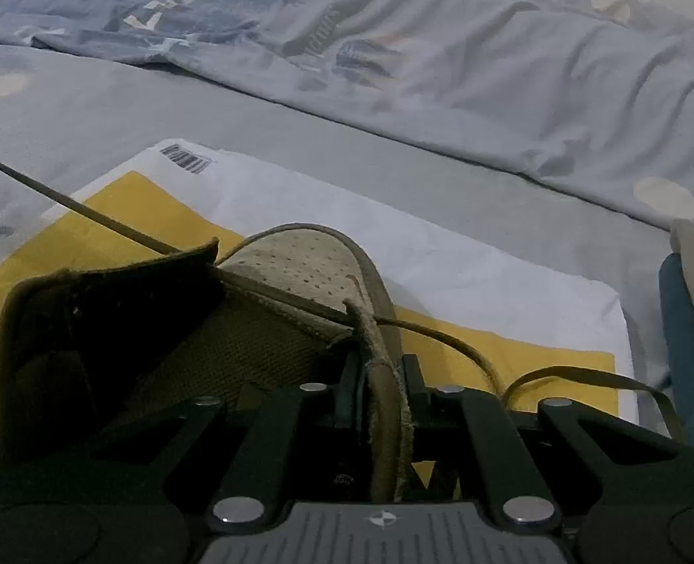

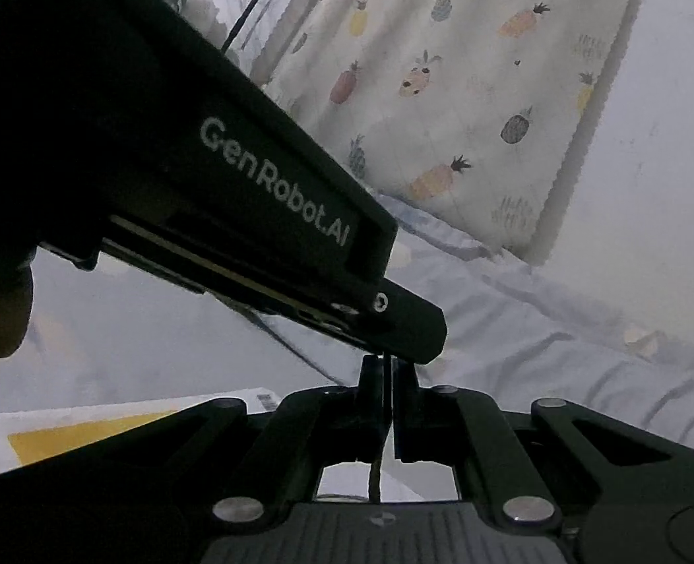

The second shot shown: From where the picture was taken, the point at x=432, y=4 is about 139.1 cm away.
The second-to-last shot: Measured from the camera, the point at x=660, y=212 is 51.5 cm away.
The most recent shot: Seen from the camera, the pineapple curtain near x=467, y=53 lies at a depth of 133.9 cm.
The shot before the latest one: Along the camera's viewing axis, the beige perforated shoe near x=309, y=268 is 21.2 cm out.
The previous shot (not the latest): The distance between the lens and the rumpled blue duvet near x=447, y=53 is 64.6 cm.
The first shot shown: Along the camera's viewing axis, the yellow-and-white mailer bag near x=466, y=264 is 30.8 cm out.
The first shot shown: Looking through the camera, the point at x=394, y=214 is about 33.3 cm away.
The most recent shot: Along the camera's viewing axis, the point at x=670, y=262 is 110.6 cm out.
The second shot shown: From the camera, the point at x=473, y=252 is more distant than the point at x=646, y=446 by 109.2 cm.
